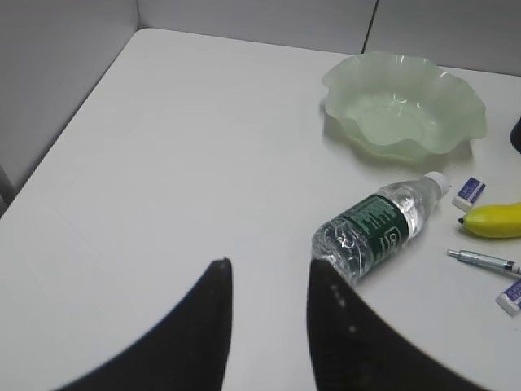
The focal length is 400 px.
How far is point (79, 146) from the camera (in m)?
0.50
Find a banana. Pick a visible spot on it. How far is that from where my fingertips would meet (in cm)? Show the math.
Where the fingertips would meet: at (268, 285), depth ≈ 12.0 cm
Banana: at (489, 220), depth ≈ 42.6 cm
Ahead = object depth − fingertip depth = 42.6 − 12.0 = 30.6 cm
Right of the fingertips ≈ 23.9 cm
Down from the fingertips ≈ 1.1 cm
Total distance = √(ahead² + right² + down²) = √(30.6² + 23.9² + 1.1²) = 38.8 cm
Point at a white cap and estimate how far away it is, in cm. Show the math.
Location: (438, 177)
Edge pixels: (432, 172), (447, 191)
Size in the image = √((447 − 432)² + (191 − 172)²) = 24 px
Real size ≈ 2.7 cm
Depth = focal length × real size / size in the image = 400 × 2.7 / 24 = 45.0 cm
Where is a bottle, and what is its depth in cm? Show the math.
Location: (377, 227)
Edge pixels: (365, 199), (401, 246)
Size in the image = √((401 − 365)² + (246 − 199)²) = 59 px
Real size ≈ 5.5 cm
Depth = focal length × real size / size in the image = 400 × 5.5 / 59 = 37.3 cm
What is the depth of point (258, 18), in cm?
67.5
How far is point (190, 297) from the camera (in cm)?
9.4
